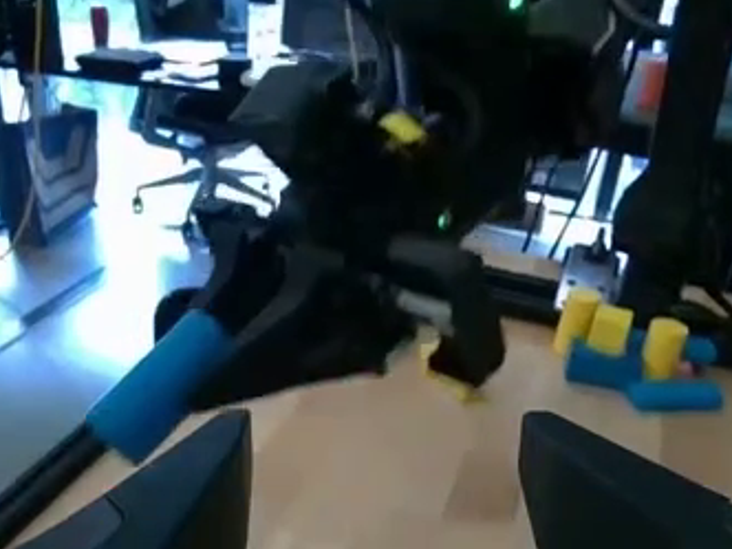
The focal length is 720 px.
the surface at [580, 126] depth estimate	36 cm
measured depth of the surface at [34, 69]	209 cm
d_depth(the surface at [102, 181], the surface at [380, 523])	267 cm
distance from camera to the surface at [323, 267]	27 cm
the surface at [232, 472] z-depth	8 cm
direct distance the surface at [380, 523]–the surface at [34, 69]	207 cm
